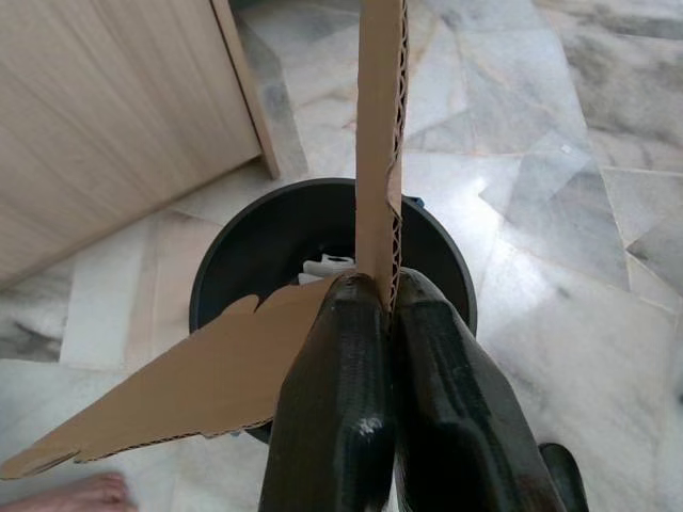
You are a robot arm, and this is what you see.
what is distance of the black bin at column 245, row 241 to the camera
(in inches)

19.9 inches

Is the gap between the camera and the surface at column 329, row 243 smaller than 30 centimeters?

no

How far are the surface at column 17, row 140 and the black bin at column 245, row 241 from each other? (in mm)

272 millimeters

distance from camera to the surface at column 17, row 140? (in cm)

47.8 centimeters

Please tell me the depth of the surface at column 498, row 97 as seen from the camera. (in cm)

86.0 centimeters

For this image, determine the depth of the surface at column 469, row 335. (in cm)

6.9 centimeters

